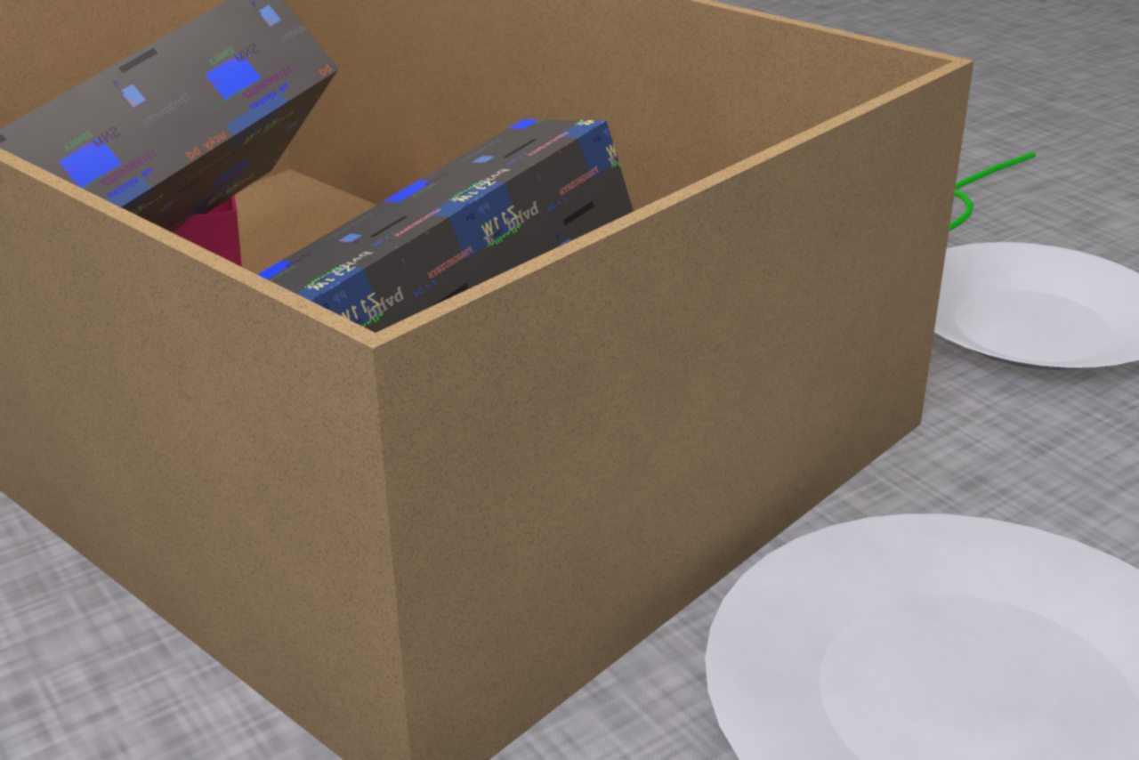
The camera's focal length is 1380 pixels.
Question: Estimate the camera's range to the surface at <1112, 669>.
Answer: Around 63.0 cm.

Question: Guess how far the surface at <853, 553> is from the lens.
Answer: Around 69.1 cm.

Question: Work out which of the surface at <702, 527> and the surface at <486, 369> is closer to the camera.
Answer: The surface at <486, 369>.

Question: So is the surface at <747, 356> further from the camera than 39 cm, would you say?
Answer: Yes.

